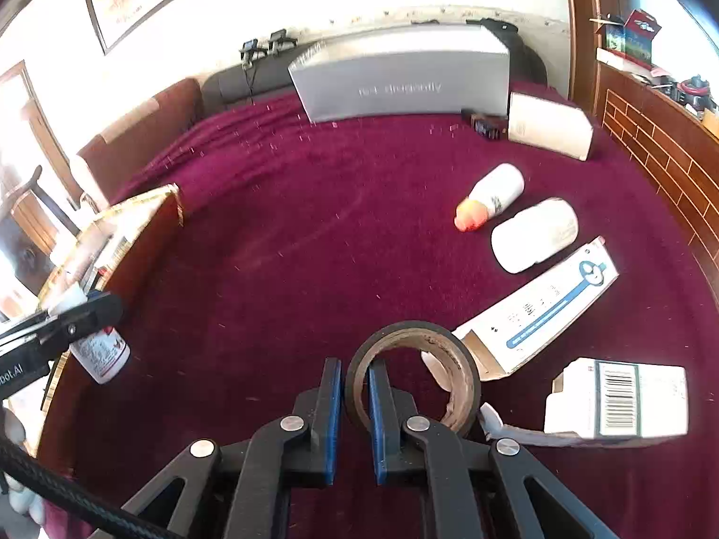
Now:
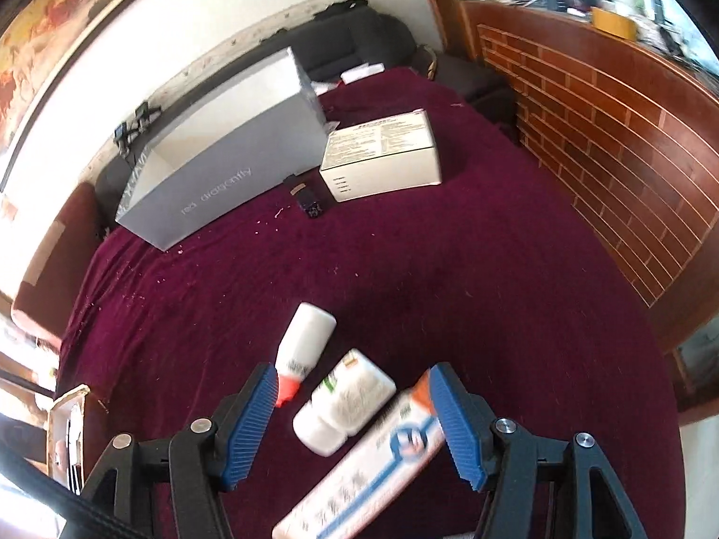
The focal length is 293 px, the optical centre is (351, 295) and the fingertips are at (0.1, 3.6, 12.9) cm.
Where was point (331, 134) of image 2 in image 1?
[513, 95]
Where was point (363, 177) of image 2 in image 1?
[538, 128]
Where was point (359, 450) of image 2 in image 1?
[550, 271]
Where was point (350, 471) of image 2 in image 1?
[544, 285]
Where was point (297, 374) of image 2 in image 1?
[493, 207]
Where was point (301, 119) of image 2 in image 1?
[499, 72]
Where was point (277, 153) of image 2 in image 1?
[470, 85]
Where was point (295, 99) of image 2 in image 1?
[501, 56]
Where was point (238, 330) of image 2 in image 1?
[407, 180]
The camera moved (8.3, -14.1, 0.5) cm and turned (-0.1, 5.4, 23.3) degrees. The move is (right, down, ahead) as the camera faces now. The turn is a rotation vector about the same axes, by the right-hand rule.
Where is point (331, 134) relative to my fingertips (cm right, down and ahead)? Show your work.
In image 1: (513, 95)
Lens distortion: too large to triangulate
Estimated depth ≈ 26.4 cm
Right of the camera ≈ -2.1 cm
Down from the camera ≈ -16.3 cm
From the fingertips = (right, down, depth) − fingertips = (-2.1, -16.3, 26.4) − (0.1, 3.6, 12.9) = (-2.2, -19.9, 13.5) cm
Between the fingers? no
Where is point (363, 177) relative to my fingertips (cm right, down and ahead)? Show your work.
In image 1: (538, 128)
Lens distortion: too large to triangulate
Estimated depth ≈ 24.1 cm
Right of the camera ≈ 1.0 cm
Down from the camera ≈ -10.4 cm
From the fingertips = (right, down, depth) − fingertips = (1.0, -10.4, 24.1) − (0.1, 3.6, 12.9) = (0.9, -14.0, 11.2) cm
Between the fingers? no
